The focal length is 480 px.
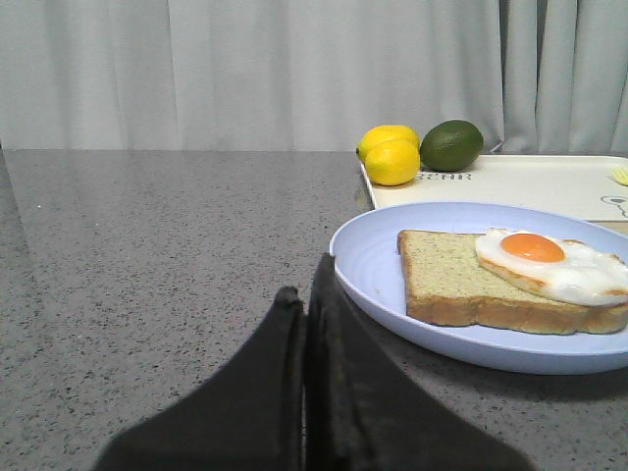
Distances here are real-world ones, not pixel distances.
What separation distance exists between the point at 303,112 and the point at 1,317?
21.36 inches

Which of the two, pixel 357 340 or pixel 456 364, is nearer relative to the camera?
pixel 357 340

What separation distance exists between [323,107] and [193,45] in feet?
0.71

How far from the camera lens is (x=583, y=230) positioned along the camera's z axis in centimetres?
38.7

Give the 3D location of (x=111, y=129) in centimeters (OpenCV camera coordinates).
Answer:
(-32.3, -13.4, 76.9)

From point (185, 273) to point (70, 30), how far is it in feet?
1.75

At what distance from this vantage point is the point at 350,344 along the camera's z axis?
90 mm

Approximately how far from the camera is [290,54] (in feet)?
2.41

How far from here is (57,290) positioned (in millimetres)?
346

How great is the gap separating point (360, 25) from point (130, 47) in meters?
0.34

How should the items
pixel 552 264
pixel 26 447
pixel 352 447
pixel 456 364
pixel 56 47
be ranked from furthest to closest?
1. pixel 56 47
2. pixel 552 264
3. pixel 456 364
4. pixel 26 447
5. pixel 352 447

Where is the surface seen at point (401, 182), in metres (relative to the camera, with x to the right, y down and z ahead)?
(0.104, -0.038, 0.575)

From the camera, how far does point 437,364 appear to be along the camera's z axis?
10.38 inches

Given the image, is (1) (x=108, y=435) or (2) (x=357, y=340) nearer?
(2) (x=357, y=340)

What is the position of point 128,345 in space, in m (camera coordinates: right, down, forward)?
(-0.109, 0.077, 0.282)

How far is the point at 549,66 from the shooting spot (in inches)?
29.28

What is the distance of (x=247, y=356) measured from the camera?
0.09 metres

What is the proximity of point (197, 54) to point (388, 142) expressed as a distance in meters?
0.34

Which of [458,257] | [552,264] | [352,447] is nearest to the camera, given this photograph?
[352,447]

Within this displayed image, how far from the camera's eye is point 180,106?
0.76 meters

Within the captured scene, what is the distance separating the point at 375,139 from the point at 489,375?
41.0 centimetres

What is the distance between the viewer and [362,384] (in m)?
0.08

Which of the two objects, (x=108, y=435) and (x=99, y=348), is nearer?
(x=108, y=435)
